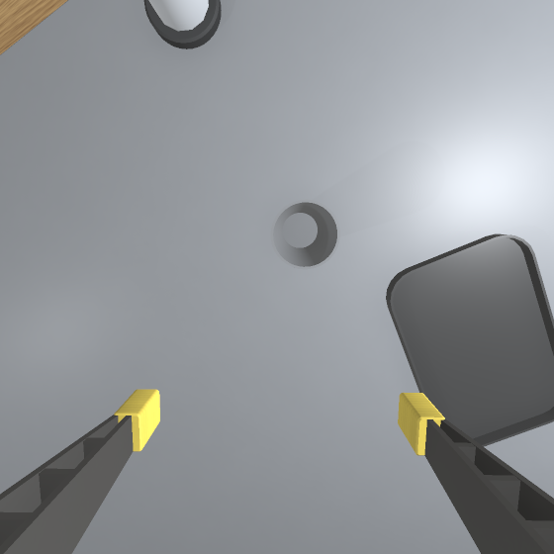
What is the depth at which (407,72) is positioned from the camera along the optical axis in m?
0.457

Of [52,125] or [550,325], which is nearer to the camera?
[52,125]

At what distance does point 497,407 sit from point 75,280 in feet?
2.128

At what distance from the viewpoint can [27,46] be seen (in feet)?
1.484

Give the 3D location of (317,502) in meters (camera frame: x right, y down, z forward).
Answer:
(0.064, 0.362, 0.573)

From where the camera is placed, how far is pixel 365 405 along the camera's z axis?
54.1 centimetres

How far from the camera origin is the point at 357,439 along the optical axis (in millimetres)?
552

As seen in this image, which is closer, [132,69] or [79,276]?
[132,69]

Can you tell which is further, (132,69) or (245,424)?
(245,424)

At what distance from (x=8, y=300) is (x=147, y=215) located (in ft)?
0.791

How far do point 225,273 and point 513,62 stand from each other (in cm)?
46.4

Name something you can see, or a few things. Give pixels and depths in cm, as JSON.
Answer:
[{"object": "tray", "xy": [479, 336], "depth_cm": 51.8}]

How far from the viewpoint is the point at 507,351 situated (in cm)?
52.2

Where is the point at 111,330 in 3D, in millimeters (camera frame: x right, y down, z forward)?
(-242, 79, 521)

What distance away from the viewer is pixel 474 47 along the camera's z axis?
1.481 feet

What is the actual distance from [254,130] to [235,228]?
131 millimetres

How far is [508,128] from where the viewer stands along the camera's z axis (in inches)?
18.46

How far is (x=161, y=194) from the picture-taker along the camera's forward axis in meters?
0.485
